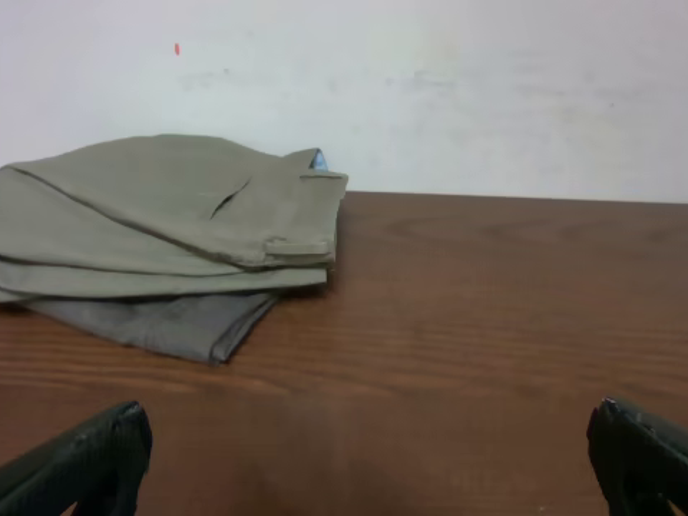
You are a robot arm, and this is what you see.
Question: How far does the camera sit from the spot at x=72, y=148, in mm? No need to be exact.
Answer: 583 mm

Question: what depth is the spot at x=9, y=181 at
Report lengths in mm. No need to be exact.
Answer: 368 mm

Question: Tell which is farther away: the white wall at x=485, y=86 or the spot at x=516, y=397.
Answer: the white wall at x=485, y=86

